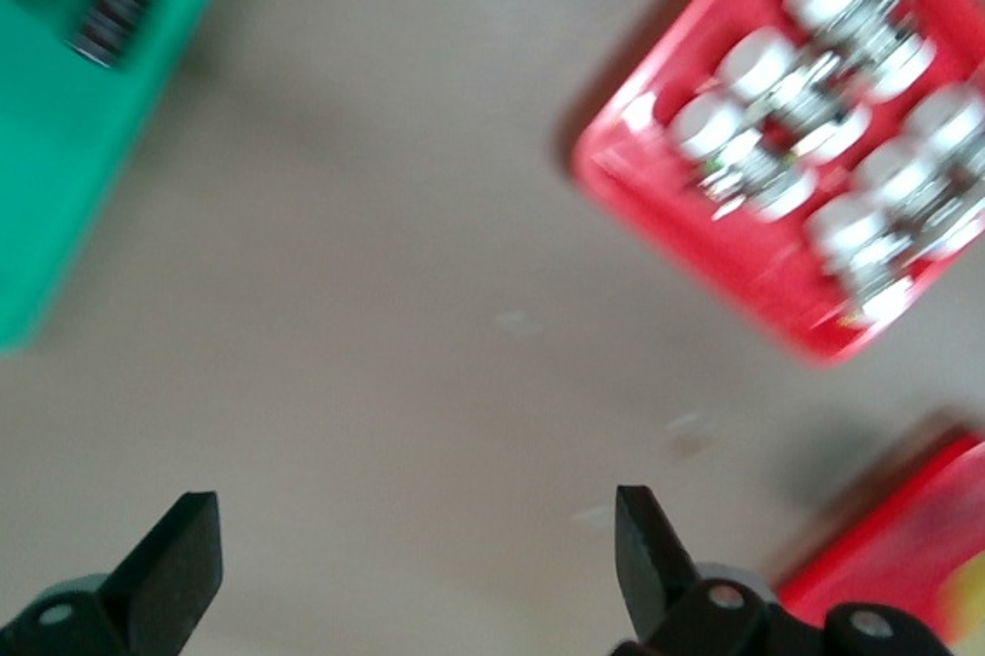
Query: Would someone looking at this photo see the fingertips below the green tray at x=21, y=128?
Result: Yes
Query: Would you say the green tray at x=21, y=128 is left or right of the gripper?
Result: Left
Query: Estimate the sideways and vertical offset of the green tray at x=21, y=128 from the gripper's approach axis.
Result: 0.261 m to the left / 0.113 m up
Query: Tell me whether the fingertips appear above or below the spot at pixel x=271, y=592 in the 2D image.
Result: Above
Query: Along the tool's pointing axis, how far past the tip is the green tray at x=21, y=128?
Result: 0.253 m
